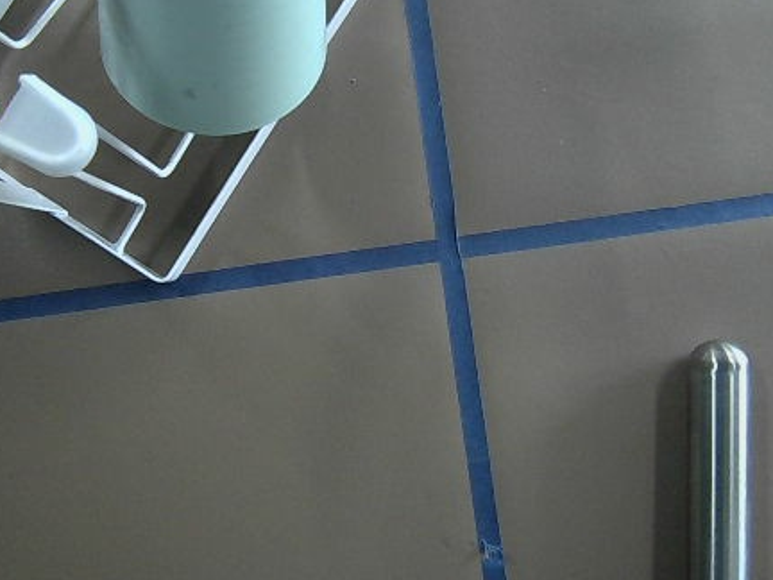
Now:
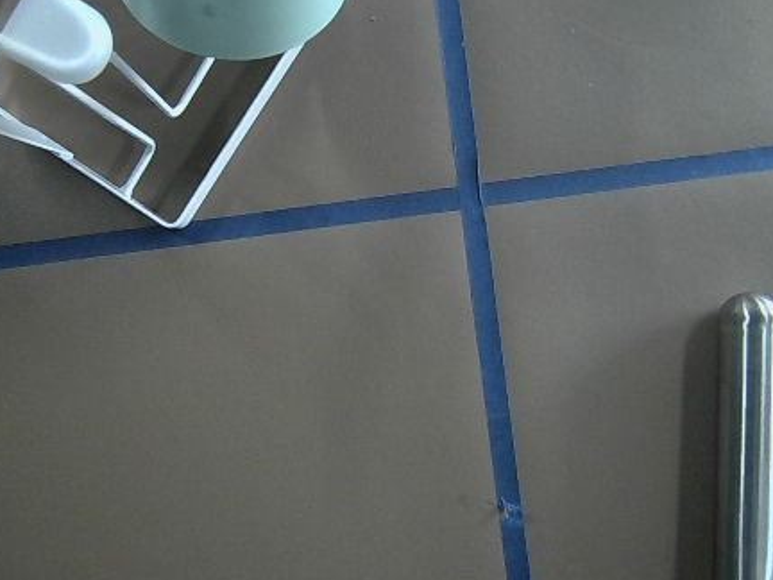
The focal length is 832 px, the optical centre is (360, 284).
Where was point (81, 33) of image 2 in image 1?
[68, 130]
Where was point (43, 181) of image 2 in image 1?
[39, 240]
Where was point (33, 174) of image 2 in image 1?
[29, 234]
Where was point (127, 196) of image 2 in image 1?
[120, 251]
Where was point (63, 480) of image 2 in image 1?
[59, 525]
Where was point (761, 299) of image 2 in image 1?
[728, 347]
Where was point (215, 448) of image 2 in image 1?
[205, 493]
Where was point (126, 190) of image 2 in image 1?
[118, 246]
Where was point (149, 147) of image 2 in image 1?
[140, 206]
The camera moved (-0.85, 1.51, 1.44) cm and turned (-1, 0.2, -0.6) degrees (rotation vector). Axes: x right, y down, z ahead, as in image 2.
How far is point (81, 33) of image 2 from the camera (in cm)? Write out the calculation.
Match in image 1: (68, 130)
Lens distortion: small
With the camera's turn undone = (68, 130) rotated by (1, -0.2, 0.6) degrees = (65, 112)
Parallax in y = 112 - 33 = 79 px
Pixels from centre = 112 - 284 = -172 px
Depth = (focal length * move down - pixels from centre * move ahead) / parallax = (832 * 1.51 - (-172) * 1.44) / 79 = (1256.32 - (-247.68)) / 79 = 1504 / 79 = 19.0 cm
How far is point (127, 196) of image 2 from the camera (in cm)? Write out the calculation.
Match in image 1: (120, 251)
Lens distortion: small
With the camera's turn undone = (120, 251) rotated by (1, -0.2, 0.6) degrees = (117, 234)
Parallax in y = 234 - 196 = 38 px
Pixels from centre = 234 - 284 = -50 px
Depth = (focal length * move down - pixels from centre * move ahead) / parallax = (832 * 1.51 - (-50) * 1.44) / 38 = (1256.32 - (-72)) / 38 = 1328.32 / 38 = 35.0 cm
